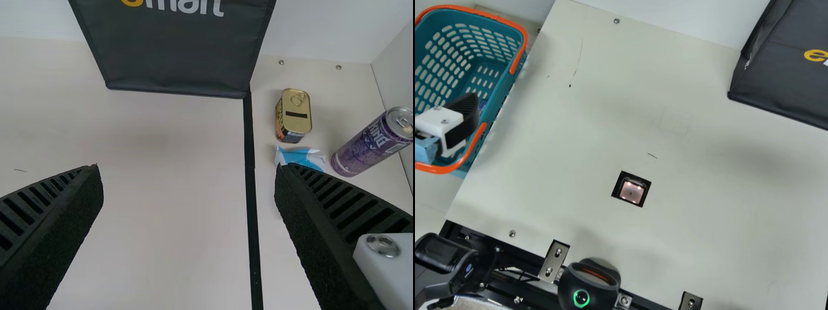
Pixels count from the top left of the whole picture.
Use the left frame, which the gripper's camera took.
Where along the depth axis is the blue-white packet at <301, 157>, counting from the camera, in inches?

about 17.2 inches

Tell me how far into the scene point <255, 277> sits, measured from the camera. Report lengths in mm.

about 394 millimetres

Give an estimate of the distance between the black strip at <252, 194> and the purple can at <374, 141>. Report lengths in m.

about 0.206 metres

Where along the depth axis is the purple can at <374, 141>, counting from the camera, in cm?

about 37.9 centimetres

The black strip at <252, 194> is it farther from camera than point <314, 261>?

yes

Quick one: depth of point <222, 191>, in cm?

about 44.9 centimetres

